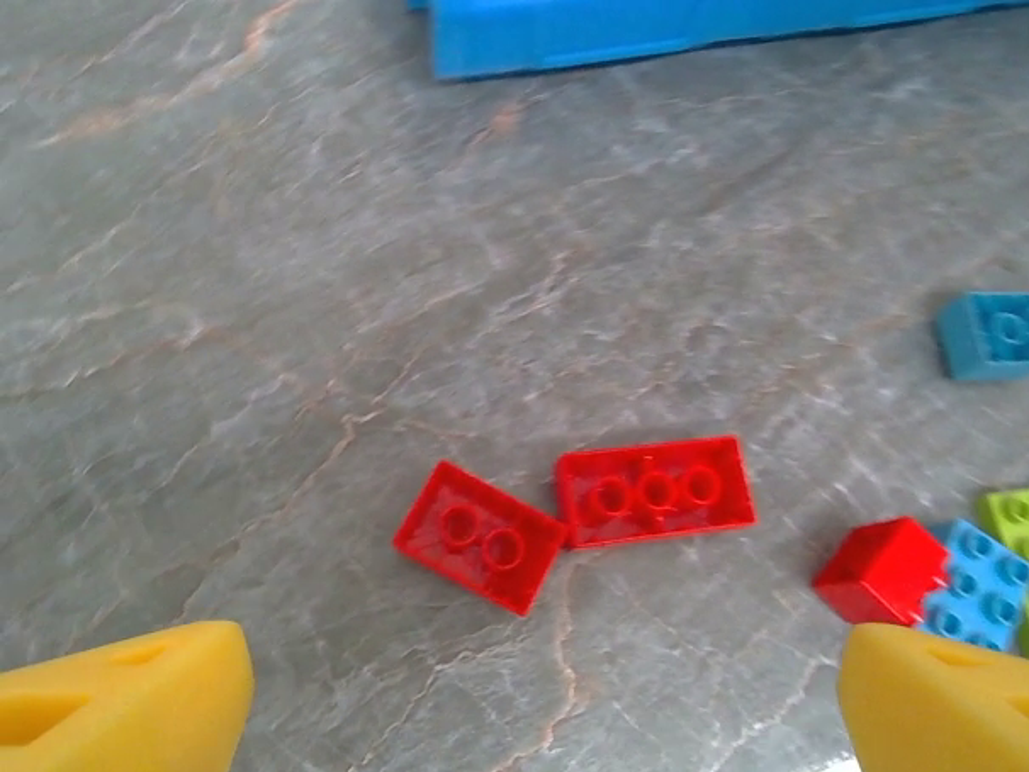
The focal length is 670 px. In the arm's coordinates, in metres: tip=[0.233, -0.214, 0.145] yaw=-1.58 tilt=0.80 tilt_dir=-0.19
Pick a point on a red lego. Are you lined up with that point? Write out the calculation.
Red lego: pixel (676, 487)
Going straight down, the gripper lands at: (474, 646)
Error right in the image ≈ 0.068 m
Error up in the image ≈ 0.052 m
Image right, in the arm's axes = (cos(yaw), sin(yaw)) = (cos(-1.58), sin(-1.58)) = (-0.009, -1.000)
Image up, in the arm's axes = (-sin(yaw), cos(yaw)) = (1.000, -0.009)
Move = error right × image right + error up × image up = 0.068 × (-0.009, -1.000) + 0.052 × (1.000, -0.009) = (0.051, -0.068) m
Target = tip + move = (0.233, -0.214) + (0.051, -0.068) = (0.284, -0.282) m
Length of the move = √(0.051² + (-0.068)²) = 0.085 m
Lined up (within 0.02 m)? 0.085 ≥ 0.02, so no
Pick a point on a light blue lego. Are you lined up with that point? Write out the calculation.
Light blue lego: pixel (994, 335)
Going straight down, the gripper lands at: (474, 646)
Error right in the image ≈ 0.204 m
Error up in the image ≈ 0.116 m
Image right, in the arm's axes = (cos(yaw), sin(yaw)) = (cos(-1.58), sin(-1.58)) = (-0.009, -1.000)
Image up, in the arm's axes = (-sin(yaw), cos(yaw)) = (1.000, -0.009)
Move = error right × image right + error up × image up = 0.204 × (-0.009, -1.000) + 0.116 × (1.000, -0.009) = (0.114, -0.205) m
Target = tip + move = (0.233, -0.214) + (0.114, -0.205) = (0.347, -0.419) m
Length of the move = √(0.114² + (-0.205)²) = 0.235 m
Lined up (within 0.02 m)? 0.235 ≥ 0.02, so no
